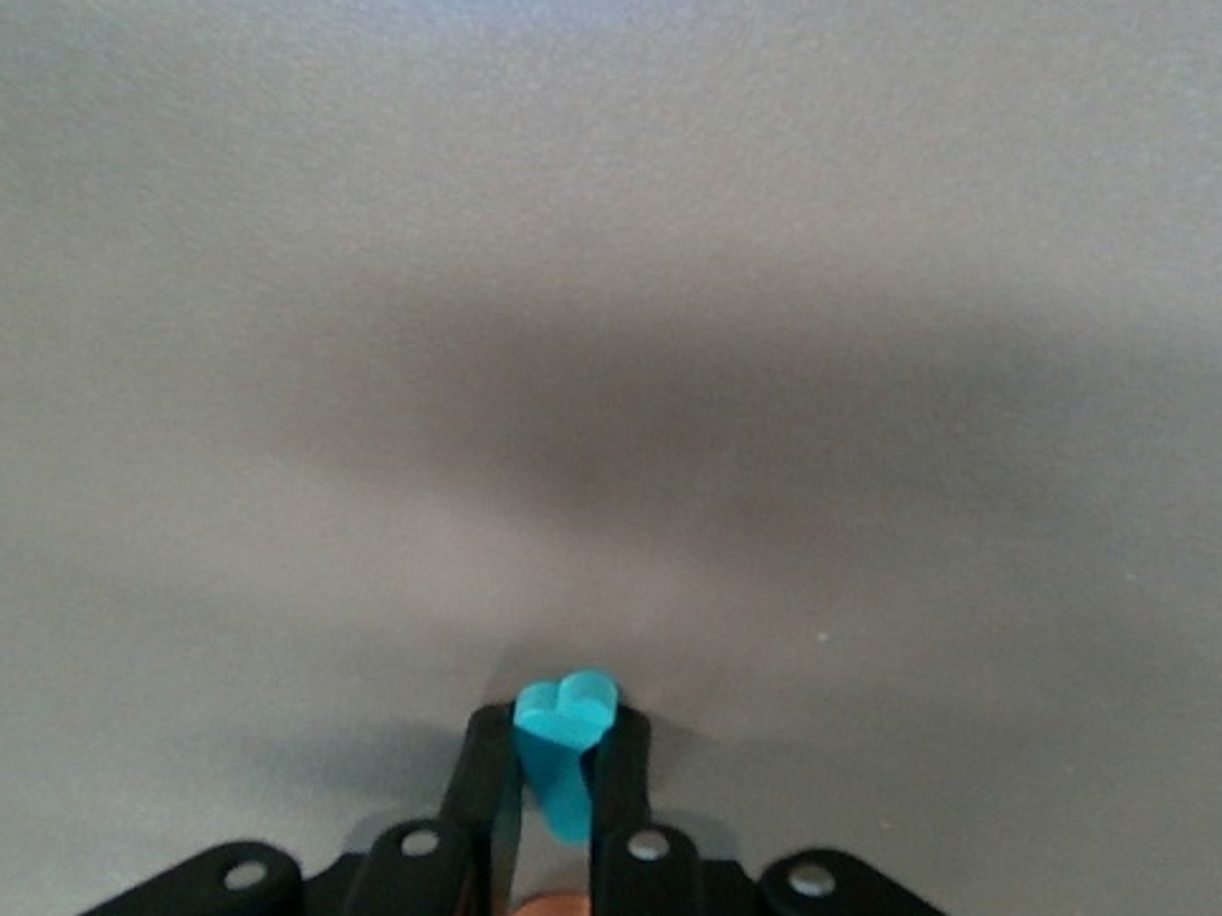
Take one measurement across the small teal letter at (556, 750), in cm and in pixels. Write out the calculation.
Physical size ~ 2.3 cm
Edges: (543, 813), (573, 674)
Apparent size = sqrt((573 - 543)**2 + (813 - 674)**2) = 142 px
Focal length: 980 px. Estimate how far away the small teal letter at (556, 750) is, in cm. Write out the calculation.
Distance from the camera = focal length * physical size / apparent size = 980 * 2.3 / 142 = 15.9 cm
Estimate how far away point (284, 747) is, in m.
0.161
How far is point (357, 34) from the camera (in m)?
0.130
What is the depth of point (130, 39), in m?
0.130
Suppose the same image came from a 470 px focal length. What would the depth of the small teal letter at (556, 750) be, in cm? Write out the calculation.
Distance from the camera = focal length * physical size / apparent size = 470 * 2.3 / 142 = 7.6 cm
